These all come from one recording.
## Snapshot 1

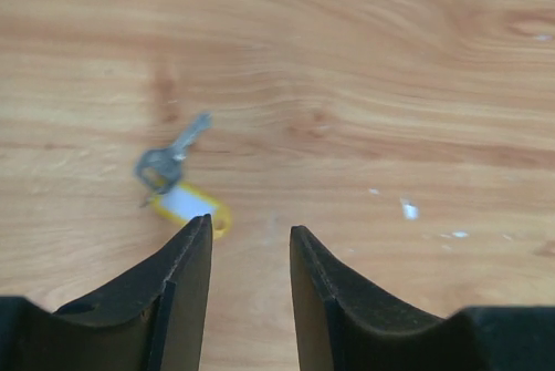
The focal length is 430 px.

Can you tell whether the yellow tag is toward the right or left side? left
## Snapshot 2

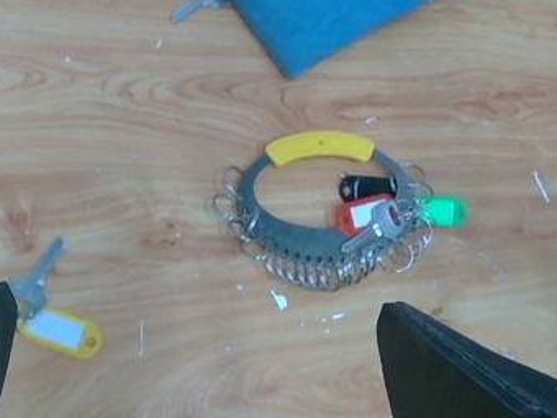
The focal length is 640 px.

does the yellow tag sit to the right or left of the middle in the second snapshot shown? left
